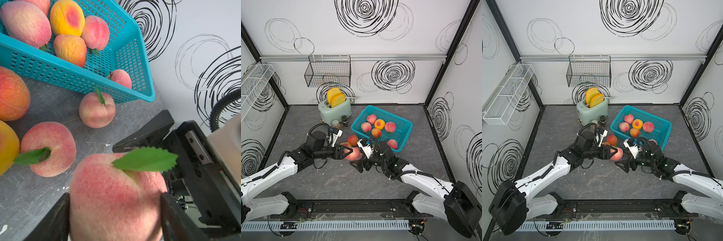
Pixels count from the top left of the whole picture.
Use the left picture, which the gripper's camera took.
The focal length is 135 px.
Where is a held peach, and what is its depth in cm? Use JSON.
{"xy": [114, 198], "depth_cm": 7.8}
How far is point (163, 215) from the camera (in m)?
0.09
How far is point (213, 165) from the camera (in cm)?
13.2
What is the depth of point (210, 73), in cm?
54.4
